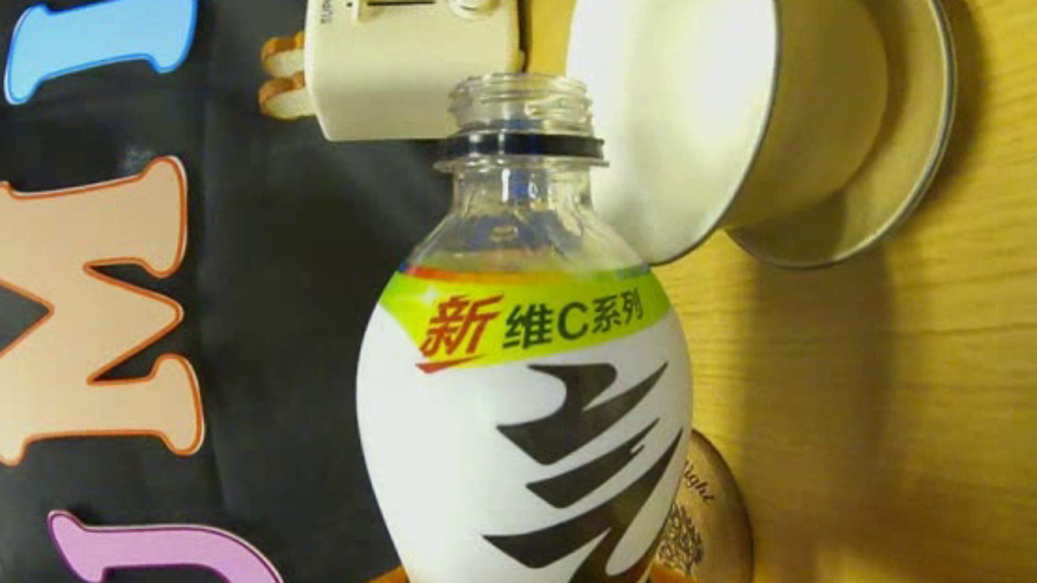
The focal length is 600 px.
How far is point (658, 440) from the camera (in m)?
0.087
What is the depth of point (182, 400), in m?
0.596
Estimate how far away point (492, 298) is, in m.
0.084
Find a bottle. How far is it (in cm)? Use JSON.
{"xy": [522, 346], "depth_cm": 8.1}
